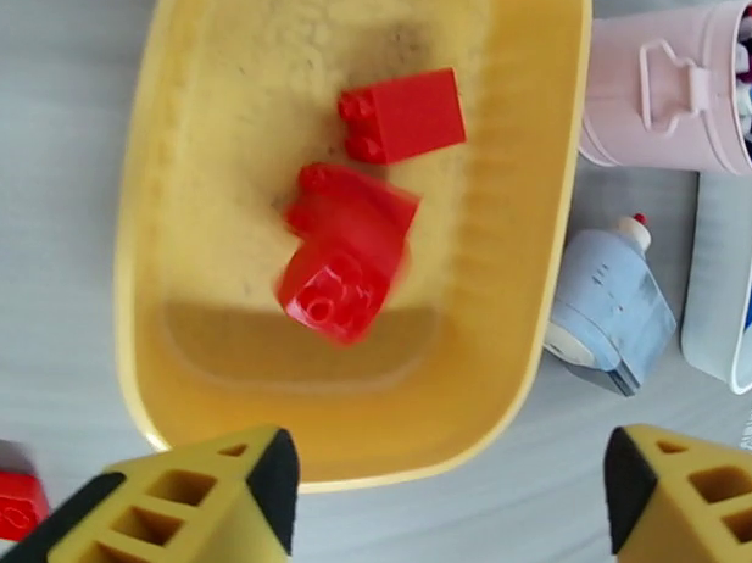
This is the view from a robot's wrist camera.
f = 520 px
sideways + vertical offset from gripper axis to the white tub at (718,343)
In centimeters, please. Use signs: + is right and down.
21.7, 15.9

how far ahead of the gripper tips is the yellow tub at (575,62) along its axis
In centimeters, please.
15.1

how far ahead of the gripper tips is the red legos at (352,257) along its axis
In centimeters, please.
8.8

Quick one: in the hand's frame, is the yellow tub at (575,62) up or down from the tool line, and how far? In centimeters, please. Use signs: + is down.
-4.8

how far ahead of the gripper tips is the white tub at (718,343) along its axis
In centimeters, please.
19.7

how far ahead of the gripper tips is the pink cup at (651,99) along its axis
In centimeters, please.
16.3

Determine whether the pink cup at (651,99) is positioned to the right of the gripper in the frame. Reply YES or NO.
YES

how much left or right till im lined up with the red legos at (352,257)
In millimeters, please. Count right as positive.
-30

